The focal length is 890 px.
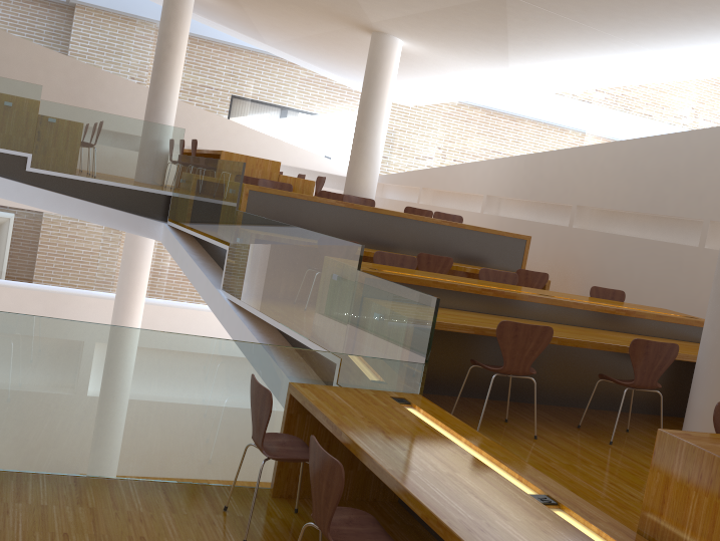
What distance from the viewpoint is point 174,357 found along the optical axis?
455 centimetres

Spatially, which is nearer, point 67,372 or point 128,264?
point 67,372

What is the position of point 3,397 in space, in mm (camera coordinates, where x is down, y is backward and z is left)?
(611, -4358, 1705)

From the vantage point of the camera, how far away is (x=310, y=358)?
474cm

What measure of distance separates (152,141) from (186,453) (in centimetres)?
661

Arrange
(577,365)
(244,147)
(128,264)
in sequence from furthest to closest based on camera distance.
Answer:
(244,147)
(128,264)
(577,365)

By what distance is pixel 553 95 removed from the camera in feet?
36.7

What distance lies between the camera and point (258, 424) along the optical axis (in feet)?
13.4

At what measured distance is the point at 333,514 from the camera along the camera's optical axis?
3.12 m

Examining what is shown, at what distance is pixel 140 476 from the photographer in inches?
180

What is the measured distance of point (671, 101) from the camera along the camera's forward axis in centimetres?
903

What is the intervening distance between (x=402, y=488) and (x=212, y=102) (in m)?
13.0

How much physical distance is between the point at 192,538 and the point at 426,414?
4.20 feet

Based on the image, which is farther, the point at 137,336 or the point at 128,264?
the point at 128,264

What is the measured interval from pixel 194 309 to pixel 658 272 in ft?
29.7

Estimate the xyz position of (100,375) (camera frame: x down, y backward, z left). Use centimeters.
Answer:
(52, -446, 128)

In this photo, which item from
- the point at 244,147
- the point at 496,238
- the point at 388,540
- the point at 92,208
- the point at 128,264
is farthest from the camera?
the point at 244,147

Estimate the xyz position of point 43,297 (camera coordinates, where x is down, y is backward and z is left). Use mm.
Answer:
(438, -14663, 5102)

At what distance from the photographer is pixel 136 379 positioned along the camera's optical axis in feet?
14.8

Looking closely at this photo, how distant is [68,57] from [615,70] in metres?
8.71

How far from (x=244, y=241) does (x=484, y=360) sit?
279 centimetres

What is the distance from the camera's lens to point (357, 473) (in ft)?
15.8

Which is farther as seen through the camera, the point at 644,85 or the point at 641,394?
the point at 644,85
